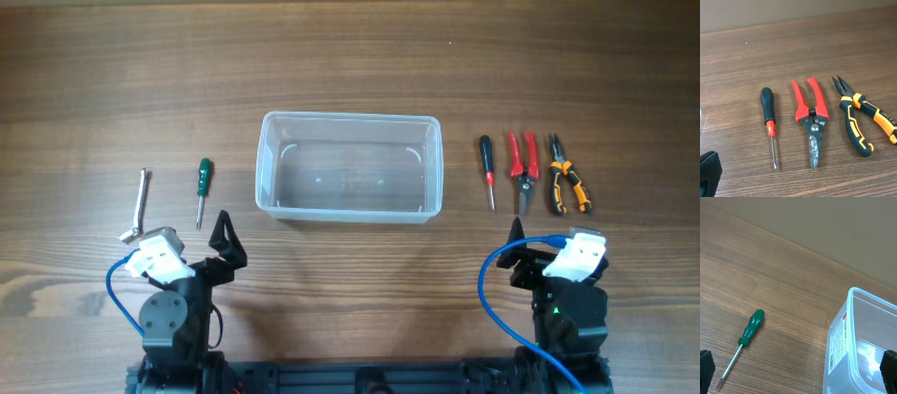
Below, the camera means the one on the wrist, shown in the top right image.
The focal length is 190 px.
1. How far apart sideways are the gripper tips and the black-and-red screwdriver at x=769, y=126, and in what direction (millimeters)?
61 mm left
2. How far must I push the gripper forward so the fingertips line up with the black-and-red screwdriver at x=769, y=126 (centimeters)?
16 cm
